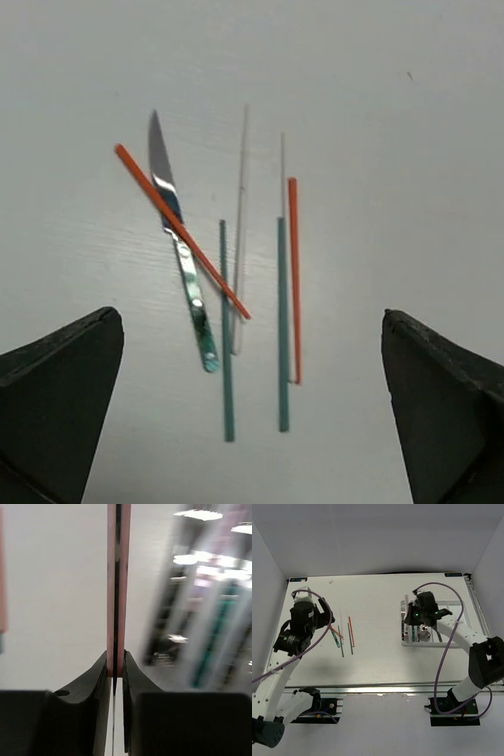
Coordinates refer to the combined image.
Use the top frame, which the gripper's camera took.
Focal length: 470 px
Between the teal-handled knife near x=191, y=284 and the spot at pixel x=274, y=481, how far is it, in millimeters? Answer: 178
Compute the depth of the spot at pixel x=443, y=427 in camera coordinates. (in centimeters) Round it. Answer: 9
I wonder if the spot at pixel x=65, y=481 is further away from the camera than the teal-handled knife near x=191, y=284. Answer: Nope
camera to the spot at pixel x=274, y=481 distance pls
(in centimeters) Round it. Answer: 38
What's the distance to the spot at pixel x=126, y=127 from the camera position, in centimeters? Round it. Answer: 42
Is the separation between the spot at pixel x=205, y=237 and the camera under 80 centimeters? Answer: Yep
